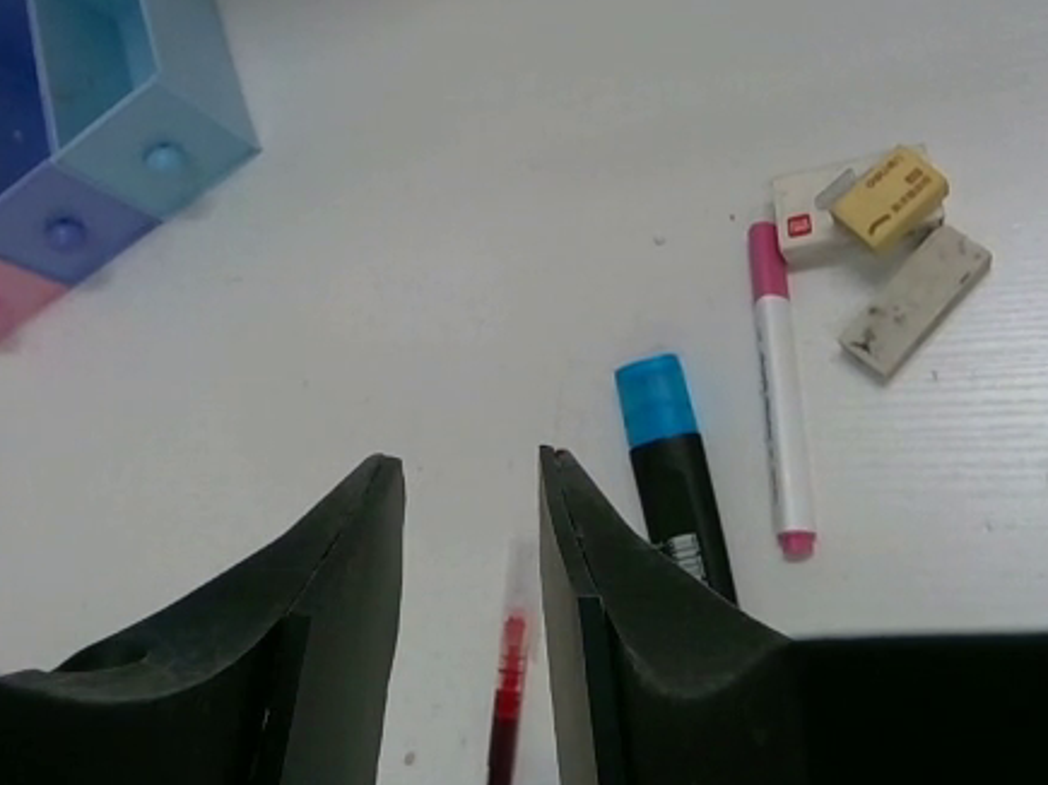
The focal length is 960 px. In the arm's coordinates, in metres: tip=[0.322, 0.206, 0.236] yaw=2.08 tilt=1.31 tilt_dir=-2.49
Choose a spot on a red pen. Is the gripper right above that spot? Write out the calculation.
Red pen: pixel (495, 762)
Where the gripper would land: (783, 619)
Offset right in the picture: about -0.112 m
Offset up in the picture: about -0.044 m
Picture right, in the arm's axes = (cos(yaw), sin(yaw)) = (cos(2.08), sin(2.08)) = (-0.487, 0.873)
Picture up, in the arm's axes = (-sin(yaw), cos(yaw)) = (-0.873, -0.487)
Move = offset right * picture right + offset up * picture up = -0.112 * (-0.487, 0.873) + (-0.044) * (-0.873, -0.487) = (0.093, -0.076) m
Goal = tip + move = (0.322, 0.206) + (0.093, -0.076) = (0.415, 0.130) m
Length of the move = sqrt(0.093^2 + (-0.076)^2) = 0.120 m
Lined up (within 0.02 m)? 0.120 >= 0.02, so no
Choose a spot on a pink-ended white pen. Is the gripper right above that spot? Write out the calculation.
Pink-ended white pen: pixel (769, 270)
Where the gripper would land: (783, 619)
Offset right in the picture: about 0.012 m
Offset up in the picture: about 0.123 m
Picture right, in the arm's axes = (cos(yaw), sin(yaw)) = (cos(2.08), sin(2.08)) = (-0.487, 0.873)
Picture up, in the arm's axes = (-sin(yaw), cos(yaw)) = (-0.873, -0.487)
Move = offset right * picture right + offset up * picture up = 0.012 * (-0.487, 0.873) + 0.123 * (-0.873, -0.487) = (-0.113, -0.049) m
Goal = tip + move = (0.322, 0.206) + (-0.113, -0.049) = (0.209, 0.157) m
Length of the move = sqrt((-0.113)^2 + (-0.049)^2) = 0.123 m
Lined up (within 0.02 m)? 0.123 >= 0.02, so no
